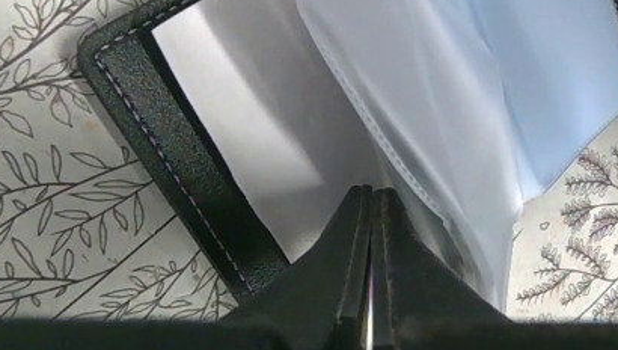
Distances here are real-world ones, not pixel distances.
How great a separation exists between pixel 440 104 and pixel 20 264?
96 millimetres

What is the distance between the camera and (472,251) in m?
0.16

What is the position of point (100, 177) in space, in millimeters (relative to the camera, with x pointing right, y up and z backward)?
(-41, 0, -135)

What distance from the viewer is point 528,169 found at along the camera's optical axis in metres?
0.18

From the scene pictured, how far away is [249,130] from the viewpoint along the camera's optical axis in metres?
0.14

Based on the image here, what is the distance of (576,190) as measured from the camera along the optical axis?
210mm

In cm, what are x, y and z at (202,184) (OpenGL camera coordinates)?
(-2.2, -0.2, -14.1)

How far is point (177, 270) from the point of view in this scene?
14.6cm

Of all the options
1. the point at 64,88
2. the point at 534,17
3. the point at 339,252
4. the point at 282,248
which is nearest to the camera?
the point at 339,252

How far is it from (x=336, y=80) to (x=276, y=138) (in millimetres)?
19

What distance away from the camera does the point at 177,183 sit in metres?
0.14

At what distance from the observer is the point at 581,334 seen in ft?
0.11

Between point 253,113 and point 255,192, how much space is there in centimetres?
1.7

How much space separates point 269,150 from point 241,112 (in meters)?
0.01

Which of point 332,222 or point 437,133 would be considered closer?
point 332,222

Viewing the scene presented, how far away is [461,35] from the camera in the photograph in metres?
0.16

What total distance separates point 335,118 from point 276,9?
0.03 m

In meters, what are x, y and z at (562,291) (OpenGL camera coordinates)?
(0.085, -0.039, -0.213)

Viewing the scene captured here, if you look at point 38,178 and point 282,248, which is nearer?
point 38,178

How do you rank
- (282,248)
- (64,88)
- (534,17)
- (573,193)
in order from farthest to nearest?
1. (573,193)
2. (534,17)
3. (282,248)
4. (64,88)

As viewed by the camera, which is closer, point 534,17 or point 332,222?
point 332,222

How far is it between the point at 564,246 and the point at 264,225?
11.4 cm

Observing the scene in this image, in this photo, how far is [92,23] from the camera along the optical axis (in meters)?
0.13
